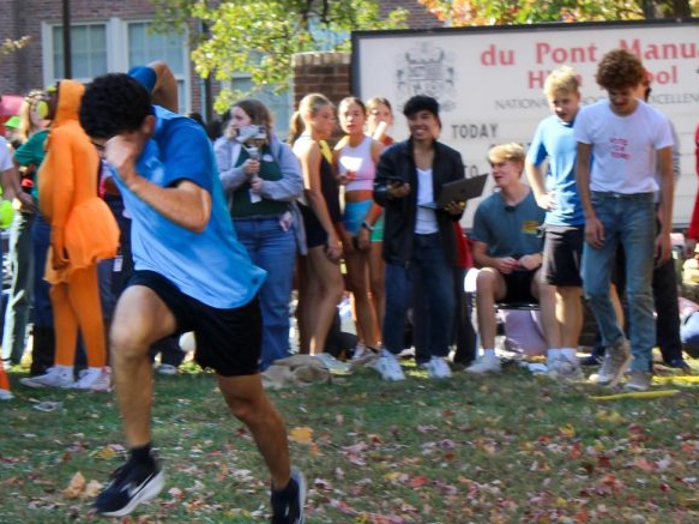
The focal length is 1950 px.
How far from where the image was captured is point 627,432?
1070 cm

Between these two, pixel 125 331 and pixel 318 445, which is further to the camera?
pixel 318 445

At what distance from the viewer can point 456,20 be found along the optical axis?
29630 mm

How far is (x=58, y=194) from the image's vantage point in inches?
491

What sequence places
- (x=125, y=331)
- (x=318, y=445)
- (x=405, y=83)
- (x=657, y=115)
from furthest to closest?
(x=405, y=83)
(x=657, y=115)
(x=318, y=445)
(x=125, y=331)

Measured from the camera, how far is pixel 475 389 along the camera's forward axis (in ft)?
41.5

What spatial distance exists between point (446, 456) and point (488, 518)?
1.57 meters

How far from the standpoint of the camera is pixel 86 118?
7.16 m

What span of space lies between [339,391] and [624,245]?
2059 millimetres

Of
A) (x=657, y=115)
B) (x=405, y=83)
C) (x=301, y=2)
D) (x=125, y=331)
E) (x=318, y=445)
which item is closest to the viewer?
(x=125, y=331)

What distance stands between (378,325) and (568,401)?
2924mm

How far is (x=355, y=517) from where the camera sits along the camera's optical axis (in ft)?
27.8

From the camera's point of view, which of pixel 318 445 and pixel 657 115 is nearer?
pixel 318 445

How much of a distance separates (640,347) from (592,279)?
54 centimetres

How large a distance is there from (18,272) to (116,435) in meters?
3.86

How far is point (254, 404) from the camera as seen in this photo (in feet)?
24.2

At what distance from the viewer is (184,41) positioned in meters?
34.7

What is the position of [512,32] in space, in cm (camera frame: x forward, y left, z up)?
(1710, -144, 202)

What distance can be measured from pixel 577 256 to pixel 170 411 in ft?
10.3

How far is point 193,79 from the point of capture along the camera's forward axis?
34.9m

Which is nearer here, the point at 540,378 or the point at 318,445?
the point at 318,445

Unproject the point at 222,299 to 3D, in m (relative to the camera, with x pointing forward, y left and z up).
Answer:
(7.33, 0.48, -0.14)

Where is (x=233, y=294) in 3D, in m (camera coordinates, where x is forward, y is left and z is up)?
(7.36, 0.44, -0.12)
